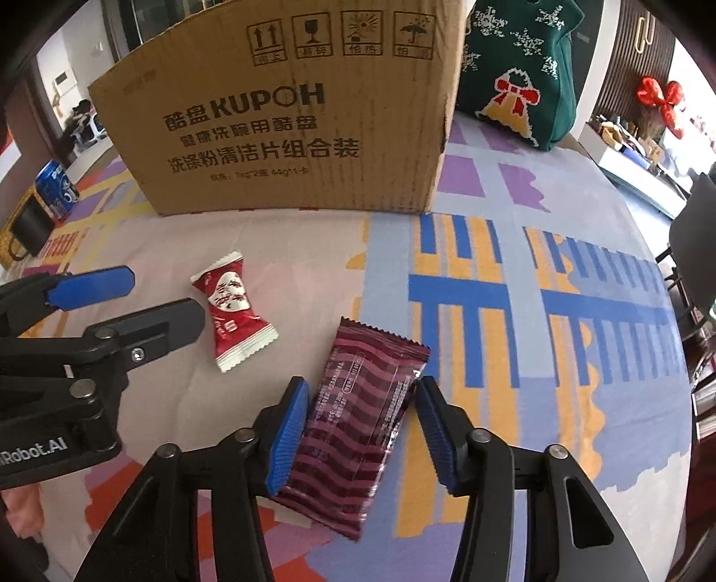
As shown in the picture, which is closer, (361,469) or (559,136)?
(361,469)

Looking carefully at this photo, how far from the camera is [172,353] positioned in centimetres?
13.3

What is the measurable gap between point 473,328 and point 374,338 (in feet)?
0.179

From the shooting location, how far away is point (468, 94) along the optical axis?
0.736ft

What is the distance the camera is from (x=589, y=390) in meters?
0.116

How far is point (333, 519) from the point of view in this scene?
8.9 cm

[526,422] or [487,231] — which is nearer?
[526,422]

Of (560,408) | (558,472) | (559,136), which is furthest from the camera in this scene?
(559,136)

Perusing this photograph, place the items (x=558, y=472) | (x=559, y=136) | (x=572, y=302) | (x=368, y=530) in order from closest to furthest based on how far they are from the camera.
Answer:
1. (x=558, y=472)
2. (x=368, y=530)
3. (x=572, y=302)
4. (x=559, y=136)

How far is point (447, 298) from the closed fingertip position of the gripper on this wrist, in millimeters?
64

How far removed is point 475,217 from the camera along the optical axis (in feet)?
0.575

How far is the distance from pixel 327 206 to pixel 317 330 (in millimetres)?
87

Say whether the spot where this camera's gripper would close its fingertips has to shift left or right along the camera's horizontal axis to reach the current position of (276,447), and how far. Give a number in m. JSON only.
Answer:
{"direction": "left", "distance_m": 0.027}

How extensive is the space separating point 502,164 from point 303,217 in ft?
0.626

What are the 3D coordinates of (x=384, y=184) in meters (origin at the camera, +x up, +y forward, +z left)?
(0.074, 0.153, -0.013)

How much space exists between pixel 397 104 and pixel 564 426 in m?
0.185

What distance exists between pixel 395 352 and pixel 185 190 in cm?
18.6

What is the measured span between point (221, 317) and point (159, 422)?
7.5 cm

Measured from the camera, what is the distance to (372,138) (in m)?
0.123

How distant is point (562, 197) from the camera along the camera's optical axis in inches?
7.56

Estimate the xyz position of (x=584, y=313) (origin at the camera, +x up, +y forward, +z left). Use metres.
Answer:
(-0.003, 0.139, -0.147)

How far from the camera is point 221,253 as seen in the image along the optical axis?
0.166 metres

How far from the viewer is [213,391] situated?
0.406 ft

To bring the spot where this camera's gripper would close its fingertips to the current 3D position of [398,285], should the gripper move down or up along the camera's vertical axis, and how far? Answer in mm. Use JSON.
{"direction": "up", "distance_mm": 49}

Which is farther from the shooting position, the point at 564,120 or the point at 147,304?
the point at 564,120

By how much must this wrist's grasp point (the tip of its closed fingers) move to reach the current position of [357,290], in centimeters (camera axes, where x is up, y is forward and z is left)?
(4.6, 2.1, 0.3)

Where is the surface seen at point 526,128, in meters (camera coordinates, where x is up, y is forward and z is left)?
(0.188, 0.205, -0.173)
